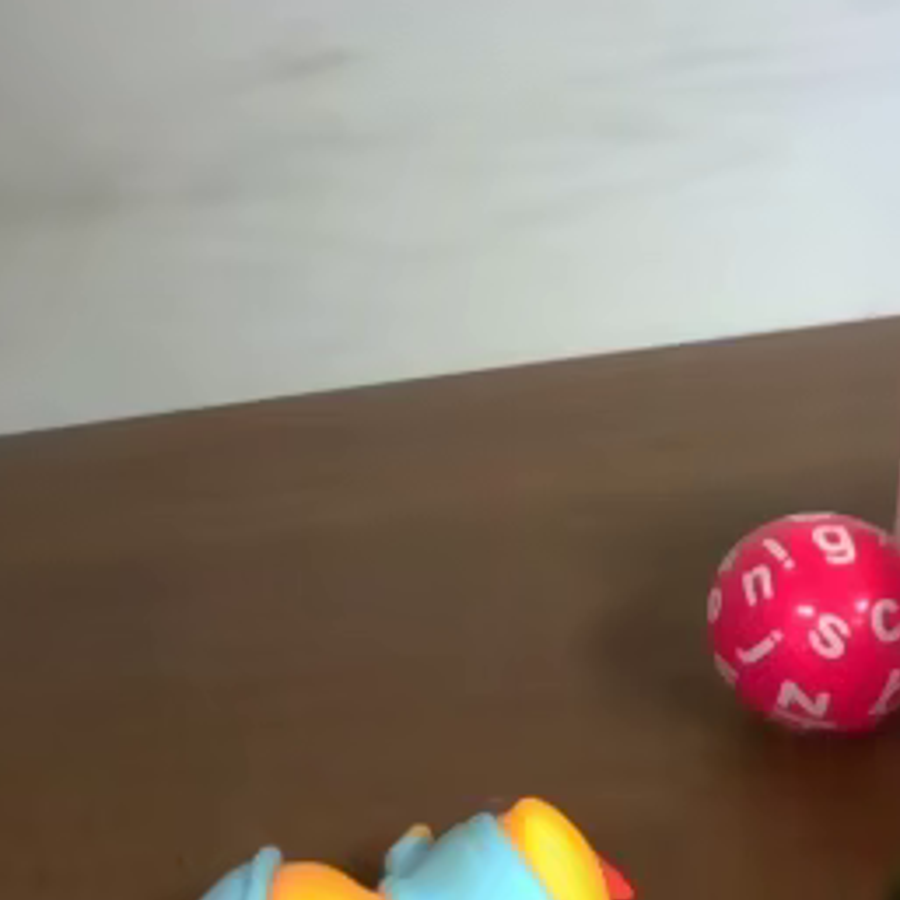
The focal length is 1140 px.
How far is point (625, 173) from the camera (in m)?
0.577
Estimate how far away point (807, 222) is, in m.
0.585
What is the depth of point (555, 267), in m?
0.602
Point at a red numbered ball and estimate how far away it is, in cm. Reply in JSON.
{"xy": [821, 593], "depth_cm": 31.9}
